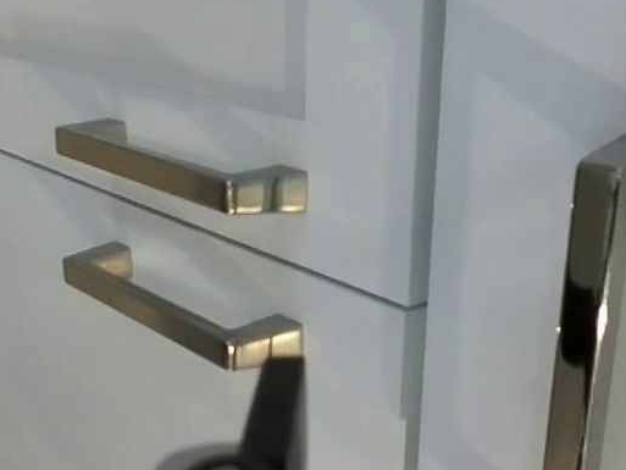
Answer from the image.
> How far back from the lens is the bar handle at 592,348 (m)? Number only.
0.207
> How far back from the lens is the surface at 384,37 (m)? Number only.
0.282
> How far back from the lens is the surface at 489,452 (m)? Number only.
0.275
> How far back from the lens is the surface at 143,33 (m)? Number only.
0.399
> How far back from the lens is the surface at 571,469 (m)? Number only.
0.218
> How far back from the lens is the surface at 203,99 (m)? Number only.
0.369
